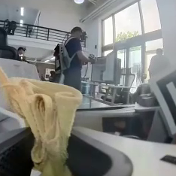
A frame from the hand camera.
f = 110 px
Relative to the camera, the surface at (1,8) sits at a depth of 3.9 meters.
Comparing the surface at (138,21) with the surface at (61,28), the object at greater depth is the surface at (61,28).
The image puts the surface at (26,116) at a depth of 0.1 meters.
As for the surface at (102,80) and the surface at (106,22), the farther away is the surface at (106,22).
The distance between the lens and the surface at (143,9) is 4.1 meters.
